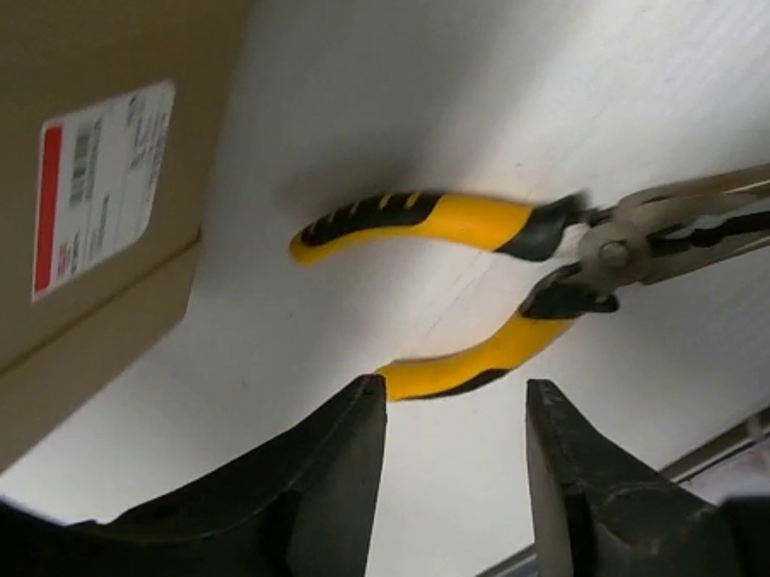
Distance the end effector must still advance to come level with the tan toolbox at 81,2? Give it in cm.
Something like 3.7cm.
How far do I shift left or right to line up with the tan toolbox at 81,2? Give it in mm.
It's 66mm left.
